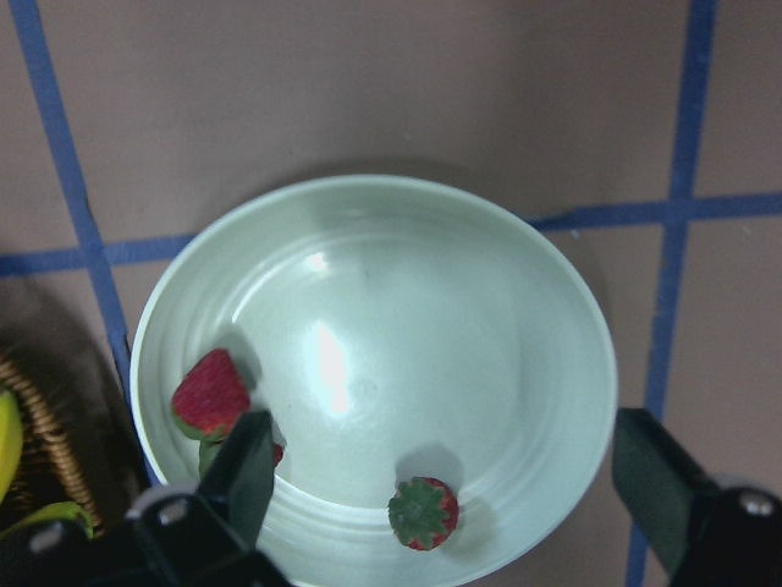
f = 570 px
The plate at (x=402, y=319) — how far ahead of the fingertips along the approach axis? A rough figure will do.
8 centimeters
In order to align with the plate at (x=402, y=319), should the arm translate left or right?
left
